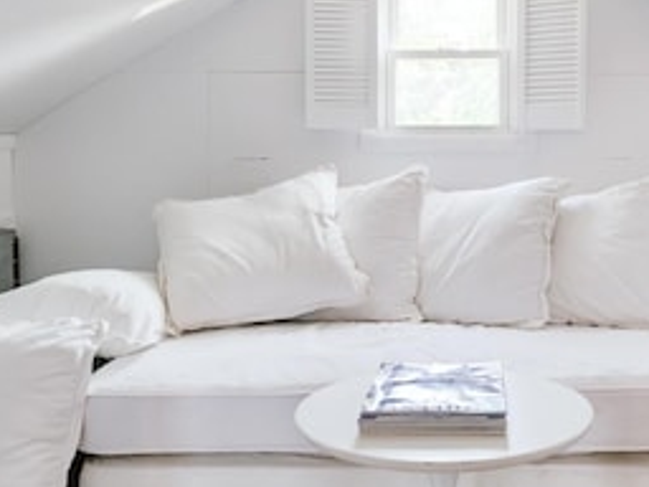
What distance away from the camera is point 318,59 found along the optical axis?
346 cm

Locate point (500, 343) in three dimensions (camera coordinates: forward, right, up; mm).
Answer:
(2638, 556, -310)

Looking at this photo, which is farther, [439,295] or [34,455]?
[439,295]

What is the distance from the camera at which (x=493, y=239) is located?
2915mm

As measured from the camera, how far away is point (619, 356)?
8.02 feet

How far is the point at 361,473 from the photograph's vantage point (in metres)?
2.43

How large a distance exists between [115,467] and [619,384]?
4.66 feet

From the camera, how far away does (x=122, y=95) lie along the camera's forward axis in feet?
11.9

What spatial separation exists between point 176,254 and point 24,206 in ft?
3.51

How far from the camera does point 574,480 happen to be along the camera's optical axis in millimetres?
2357

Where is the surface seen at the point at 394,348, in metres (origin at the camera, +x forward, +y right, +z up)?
(2.61, 0.22, -0.32)

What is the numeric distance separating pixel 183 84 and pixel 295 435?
1741 millimetres

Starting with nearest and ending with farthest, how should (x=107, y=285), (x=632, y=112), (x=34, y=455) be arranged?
1. (x=34, y=455)
2. (x=107, y=285)
3. (x=632, y=112)

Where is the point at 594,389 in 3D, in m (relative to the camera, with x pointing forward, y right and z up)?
(2.32, 0.75, -0.40)

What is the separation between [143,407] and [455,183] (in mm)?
1596

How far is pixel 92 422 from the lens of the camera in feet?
8.11

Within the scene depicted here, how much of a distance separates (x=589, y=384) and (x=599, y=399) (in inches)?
1.9

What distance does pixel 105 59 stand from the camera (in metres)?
3.35

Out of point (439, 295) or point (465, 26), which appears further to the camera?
point (465, 26)

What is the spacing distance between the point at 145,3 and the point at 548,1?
1.57m

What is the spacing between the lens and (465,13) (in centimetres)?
350

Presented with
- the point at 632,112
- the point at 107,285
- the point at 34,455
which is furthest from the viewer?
the point at 632,112
